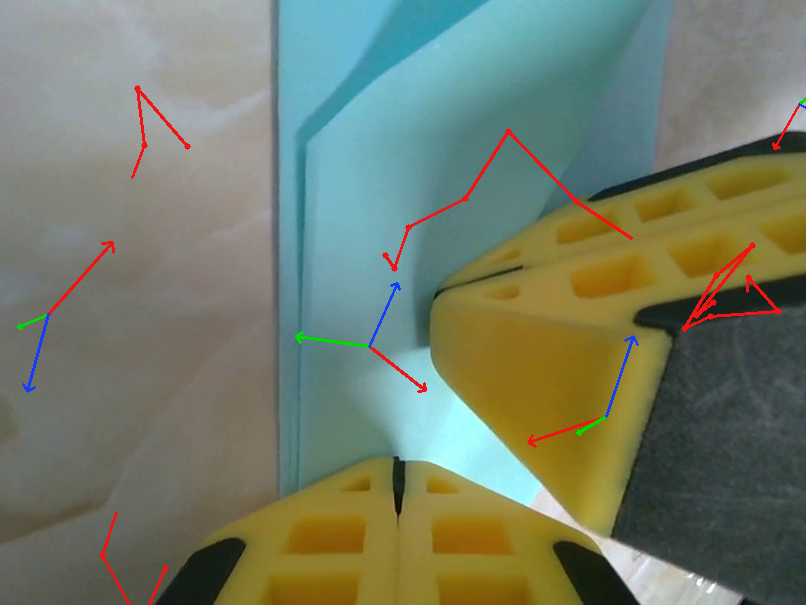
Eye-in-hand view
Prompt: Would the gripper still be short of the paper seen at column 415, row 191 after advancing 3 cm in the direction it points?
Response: no

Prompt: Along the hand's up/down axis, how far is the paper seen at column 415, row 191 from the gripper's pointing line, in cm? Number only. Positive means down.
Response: -5.3

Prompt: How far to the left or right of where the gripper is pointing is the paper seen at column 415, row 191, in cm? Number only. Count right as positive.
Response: 0.3

